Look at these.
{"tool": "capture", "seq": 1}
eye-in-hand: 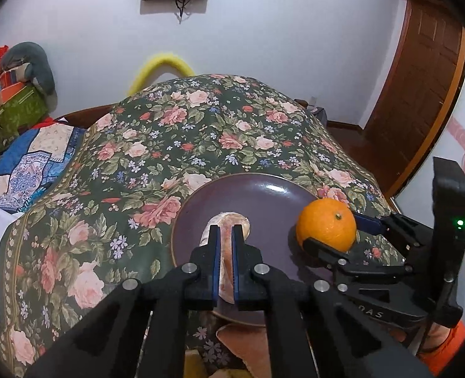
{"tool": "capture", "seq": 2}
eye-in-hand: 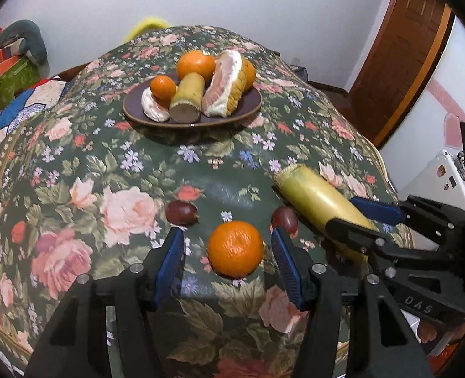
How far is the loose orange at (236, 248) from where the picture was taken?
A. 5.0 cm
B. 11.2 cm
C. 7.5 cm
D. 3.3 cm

B

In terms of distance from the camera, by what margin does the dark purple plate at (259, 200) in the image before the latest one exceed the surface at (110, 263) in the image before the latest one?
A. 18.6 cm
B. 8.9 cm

B

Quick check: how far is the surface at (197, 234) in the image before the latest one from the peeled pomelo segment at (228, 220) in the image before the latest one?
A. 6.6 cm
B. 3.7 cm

B

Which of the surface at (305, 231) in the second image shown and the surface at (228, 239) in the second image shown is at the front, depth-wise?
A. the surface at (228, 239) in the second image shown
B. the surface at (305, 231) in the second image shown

A

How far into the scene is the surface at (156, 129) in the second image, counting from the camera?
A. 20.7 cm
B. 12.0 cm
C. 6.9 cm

A

